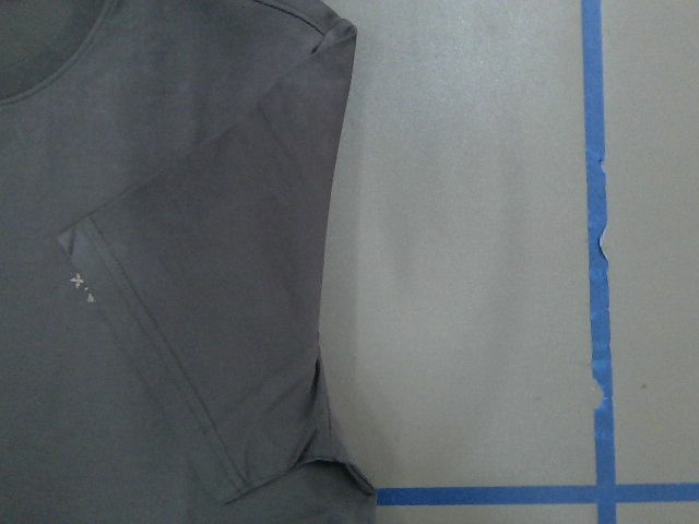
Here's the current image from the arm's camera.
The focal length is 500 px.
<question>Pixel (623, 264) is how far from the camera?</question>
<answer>26.5 cm</answer>
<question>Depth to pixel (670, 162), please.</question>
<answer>26.4 cm</answer>
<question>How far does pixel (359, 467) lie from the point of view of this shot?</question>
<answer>27.4 cm</answer>
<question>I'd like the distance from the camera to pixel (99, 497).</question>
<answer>28.1 cm</answer>
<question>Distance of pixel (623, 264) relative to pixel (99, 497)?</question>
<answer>31.2 cm</answer>
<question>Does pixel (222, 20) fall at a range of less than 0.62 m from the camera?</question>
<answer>yes</answer>
